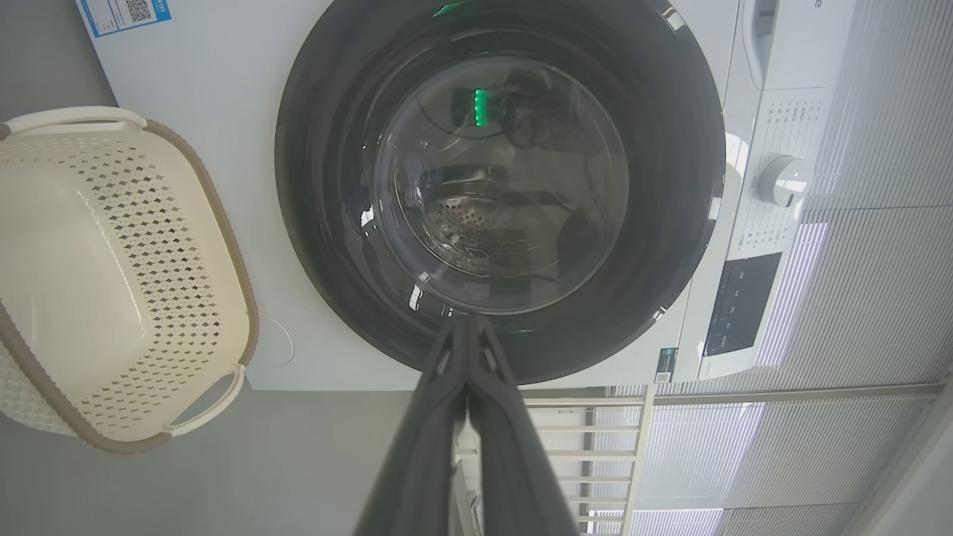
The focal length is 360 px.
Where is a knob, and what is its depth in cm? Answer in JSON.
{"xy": [785, 177], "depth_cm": 36.5}
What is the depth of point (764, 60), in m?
0.330
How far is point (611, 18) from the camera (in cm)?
29.9
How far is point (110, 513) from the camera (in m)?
0.358
